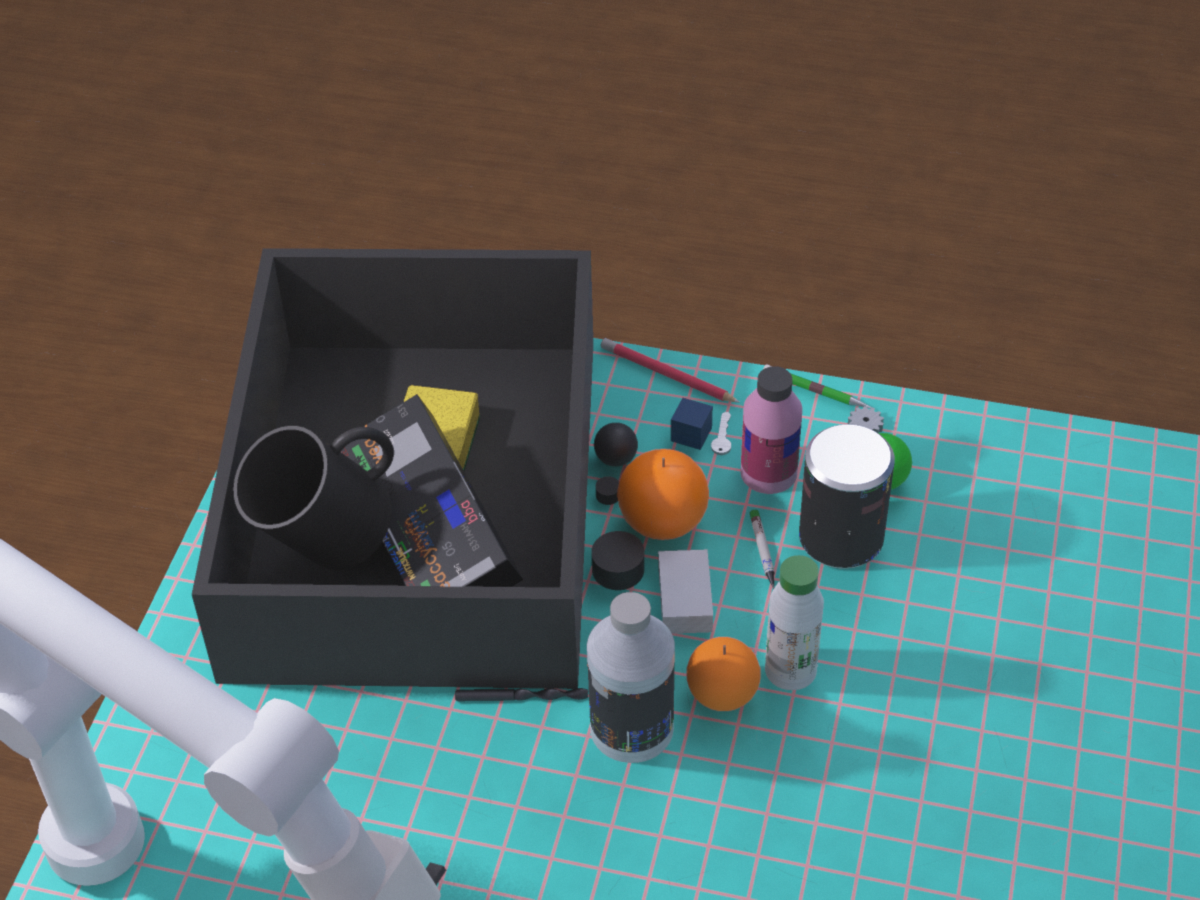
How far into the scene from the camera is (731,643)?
5.373ft

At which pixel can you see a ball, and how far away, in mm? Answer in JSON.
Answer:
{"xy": [615, 444], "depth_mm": 1809}

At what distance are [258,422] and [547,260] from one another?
29.8 cm

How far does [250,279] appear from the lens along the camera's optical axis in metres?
2.968

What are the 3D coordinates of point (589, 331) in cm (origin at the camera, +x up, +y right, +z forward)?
(10.7, -0.9, 184.2)

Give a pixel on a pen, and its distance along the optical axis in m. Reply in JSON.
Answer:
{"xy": [667, 370], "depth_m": 1.904}

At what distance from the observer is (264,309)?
5.963 ft

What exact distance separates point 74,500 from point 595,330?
2.466ft

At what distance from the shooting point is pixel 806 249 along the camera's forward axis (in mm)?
2988

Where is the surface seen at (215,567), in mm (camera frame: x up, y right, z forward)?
(-94, -307, 1631)

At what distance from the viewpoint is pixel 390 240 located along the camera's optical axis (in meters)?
3.018

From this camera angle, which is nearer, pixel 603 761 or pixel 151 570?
pixel 603 761

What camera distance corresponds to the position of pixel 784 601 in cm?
159.8

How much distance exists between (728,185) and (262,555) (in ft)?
4.873

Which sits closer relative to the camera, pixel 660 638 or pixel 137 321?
pixel 660 638

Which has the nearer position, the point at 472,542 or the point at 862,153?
the point at 472,542

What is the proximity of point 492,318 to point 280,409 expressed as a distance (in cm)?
21.4

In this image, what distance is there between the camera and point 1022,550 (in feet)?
5.789

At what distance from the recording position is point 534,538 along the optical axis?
5.839 ft
